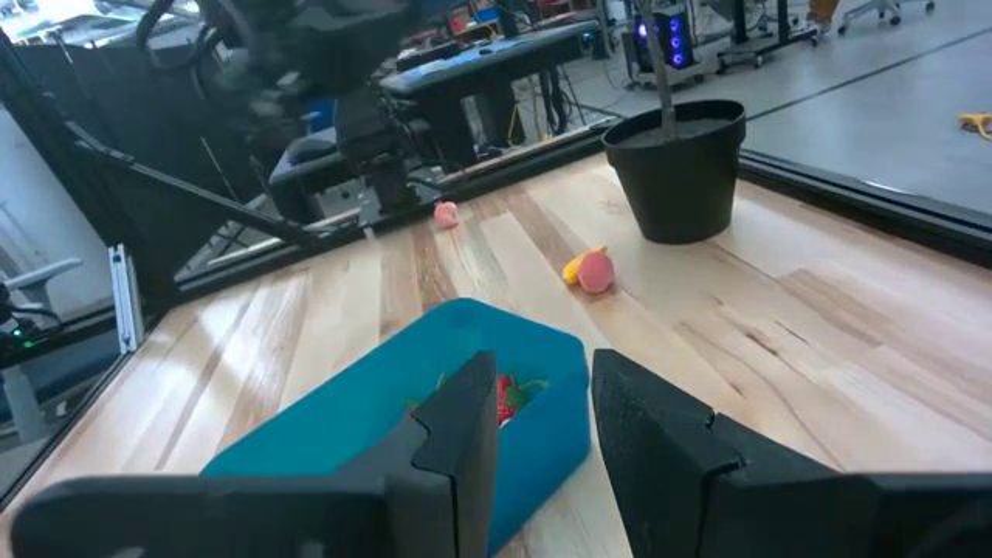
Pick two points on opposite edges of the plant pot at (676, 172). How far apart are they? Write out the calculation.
Real size ≈ 9.5 cm
Edge pixels: (623, 188), (737, 160)
Size in pixels = √((737 - 623)² + (188 - 160)²) = 117 px
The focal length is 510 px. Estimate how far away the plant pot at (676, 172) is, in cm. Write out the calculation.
Distance = focal length · real size / size in pixels = 510 · 9.5 / 117 = 41.4 cm
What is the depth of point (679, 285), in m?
0.400
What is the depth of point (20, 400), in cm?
136.8
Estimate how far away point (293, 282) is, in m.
0.664
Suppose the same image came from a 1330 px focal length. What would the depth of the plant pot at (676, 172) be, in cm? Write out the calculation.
Distance = focal length · real size / size in pixels = 1330 · 9.5 / 117 = 108.0 cm
